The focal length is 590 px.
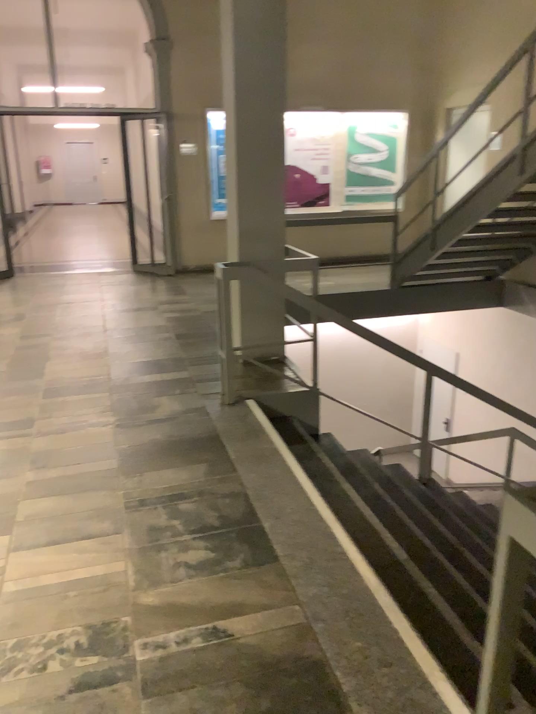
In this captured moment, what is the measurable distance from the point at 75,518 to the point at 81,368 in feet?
6.89

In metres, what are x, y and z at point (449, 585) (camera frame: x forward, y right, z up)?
(2.64, 0.81, -1.06)

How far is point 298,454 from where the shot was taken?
3426 millimetres

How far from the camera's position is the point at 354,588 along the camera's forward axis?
2.17 metres

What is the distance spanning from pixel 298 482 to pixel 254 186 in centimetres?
233

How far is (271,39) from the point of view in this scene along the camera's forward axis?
3992mm

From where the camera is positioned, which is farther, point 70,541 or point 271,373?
point 271,373

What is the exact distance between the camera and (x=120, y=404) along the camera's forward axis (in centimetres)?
383

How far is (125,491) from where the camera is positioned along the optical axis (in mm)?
2814

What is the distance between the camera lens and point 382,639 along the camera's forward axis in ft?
6.35

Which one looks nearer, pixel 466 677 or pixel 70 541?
pixel 466 677

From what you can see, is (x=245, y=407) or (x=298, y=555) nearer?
(x=298, y=555)

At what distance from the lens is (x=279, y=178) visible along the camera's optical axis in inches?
170

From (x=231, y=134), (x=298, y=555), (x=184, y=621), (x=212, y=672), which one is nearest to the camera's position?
(x=212, y=672)

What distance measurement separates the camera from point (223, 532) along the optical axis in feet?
8.17

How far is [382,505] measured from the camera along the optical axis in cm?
329

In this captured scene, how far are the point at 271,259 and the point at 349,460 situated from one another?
1.60 meters

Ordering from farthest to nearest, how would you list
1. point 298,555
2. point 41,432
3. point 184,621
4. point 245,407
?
point 245,407 > point 41,432 > point 298,555 > point 184,621

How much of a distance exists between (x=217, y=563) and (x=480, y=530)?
200 cm

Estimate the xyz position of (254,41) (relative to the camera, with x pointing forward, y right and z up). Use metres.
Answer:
(4.00, -0.09, 2.08)

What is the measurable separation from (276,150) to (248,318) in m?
1.22

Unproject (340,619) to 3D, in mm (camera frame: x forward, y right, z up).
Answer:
(2014, 251, -921)

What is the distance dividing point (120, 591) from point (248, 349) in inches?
96.7
